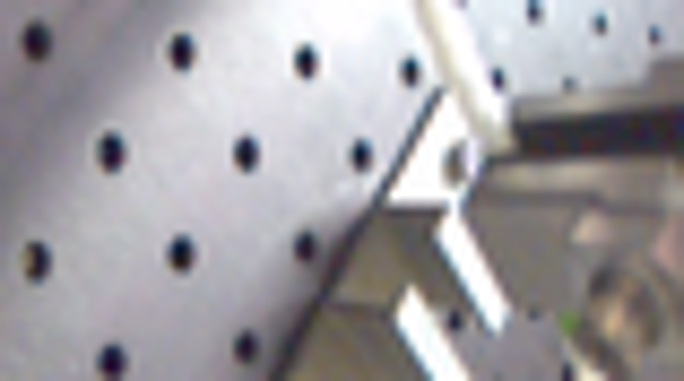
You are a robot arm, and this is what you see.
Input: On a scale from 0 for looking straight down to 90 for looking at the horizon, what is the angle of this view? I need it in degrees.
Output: 37
